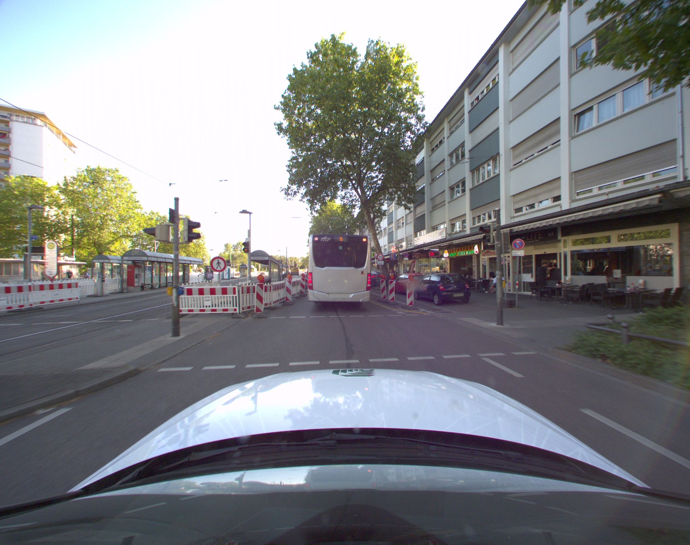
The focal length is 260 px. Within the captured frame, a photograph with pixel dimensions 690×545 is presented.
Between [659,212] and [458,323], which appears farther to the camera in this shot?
[659,212]

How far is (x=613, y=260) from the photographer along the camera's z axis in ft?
50.6

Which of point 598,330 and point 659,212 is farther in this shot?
point 659,212

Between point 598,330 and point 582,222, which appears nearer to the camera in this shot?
point 598,330

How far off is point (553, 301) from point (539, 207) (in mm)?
5052

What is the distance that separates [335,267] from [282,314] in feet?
8.53

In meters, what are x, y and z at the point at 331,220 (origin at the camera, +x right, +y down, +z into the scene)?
(-4.13, -10.89, 56.75)

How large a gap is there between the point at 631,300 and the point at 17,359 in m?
17.7

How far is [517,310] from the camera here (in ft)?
32.3

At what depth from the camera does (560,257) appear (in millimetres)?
12905

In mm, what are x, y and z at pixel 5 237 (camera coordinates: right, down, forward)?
(-60160, -5783, 45055)

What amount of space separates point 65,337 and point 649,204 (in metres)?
15.9

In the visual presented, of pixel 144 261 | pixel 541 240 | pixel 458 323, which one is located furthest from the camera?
pixel 144 261

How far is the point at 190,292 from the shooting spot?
67.9 feet

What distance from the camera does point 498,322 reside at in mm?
7468

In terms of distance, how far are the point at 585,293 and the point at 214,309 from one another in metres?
14.6

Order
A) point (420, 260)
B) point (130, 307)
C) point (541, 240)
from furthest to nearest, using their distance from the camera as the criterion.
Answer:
point (420, 260)
point (541, 240)
point (130, 307)

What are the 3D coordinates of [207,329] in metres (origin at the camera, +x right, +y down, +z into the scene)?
(-3.83, 1.55, 6.94)

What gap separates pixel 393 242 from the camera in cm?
3797

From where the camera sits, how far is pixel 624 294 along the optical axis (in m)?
9.96

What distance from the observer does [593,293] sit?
1006 centimetres

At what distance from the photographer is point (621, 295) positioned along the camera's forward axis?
9921 mm

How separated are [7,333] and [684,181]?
18211 millimetres
